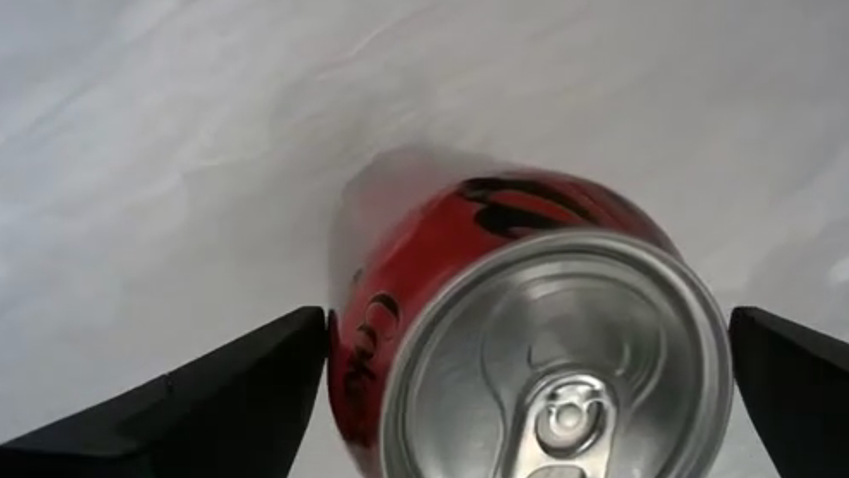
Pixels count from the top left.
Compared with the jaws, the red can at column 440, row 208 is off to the left.
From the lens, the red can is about 0.103m away.
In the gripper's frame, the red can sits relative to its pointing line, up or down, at 0.024m up.
